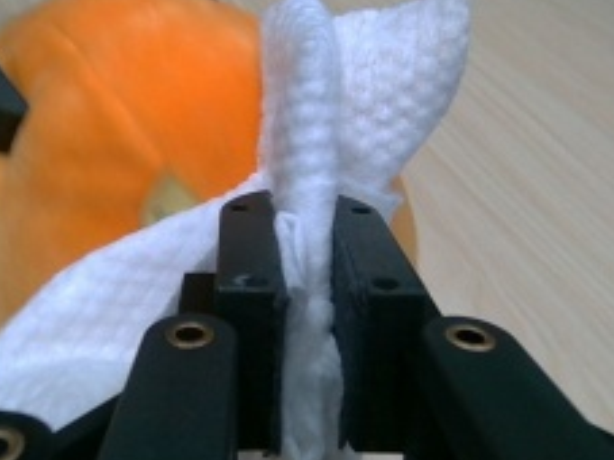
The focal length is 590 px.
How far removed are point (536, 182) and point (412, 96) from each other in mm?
214

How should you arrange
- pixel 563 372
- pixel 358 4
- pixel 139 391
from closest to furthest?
pixel 139 391 → pixel 563 372 → pixel 358 4

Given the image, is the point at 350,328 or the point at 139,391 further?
the point at 350,328

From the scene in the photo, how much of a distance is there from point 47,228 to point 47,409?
0.166ft

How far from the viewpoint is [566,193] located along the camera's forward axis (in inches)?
12.04

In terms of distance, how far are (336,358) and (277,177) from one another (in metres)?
0.03

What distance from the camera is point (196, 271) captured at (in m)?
0.09

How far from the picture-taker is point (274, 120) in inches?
4.29

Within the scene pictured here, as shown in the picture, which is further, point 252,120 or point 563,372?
point 563,372

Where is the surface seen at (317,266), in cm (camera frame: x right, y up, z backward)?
(0.1, -0.5, -9.1)

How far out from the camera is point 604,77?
0.39 meters

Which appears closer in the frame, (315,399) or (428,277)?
(315,399)

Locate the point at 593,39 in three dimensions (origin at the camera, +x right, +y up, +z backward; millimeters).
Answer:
(197, 133, -426)

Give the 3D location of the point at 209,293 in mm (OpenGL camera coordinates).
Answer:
(-14, -9, -82)

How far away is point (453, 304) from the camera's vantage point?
0.24 m

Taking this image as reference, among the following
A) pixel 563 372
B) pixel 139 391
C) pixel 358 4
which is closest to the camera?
pixel 139 391

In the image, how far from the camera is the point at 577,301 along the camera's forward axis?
0.26m

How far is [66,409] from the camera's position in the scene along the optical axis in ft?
0.26

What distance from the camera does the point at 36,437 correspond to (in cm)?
5.5

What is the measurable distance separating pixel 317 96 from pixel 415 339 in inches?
1.82

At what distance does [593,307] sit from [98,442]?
0.24 metres

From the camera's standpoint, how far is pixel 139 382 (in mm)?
59

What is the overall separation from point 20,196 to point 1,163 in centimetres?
1.1
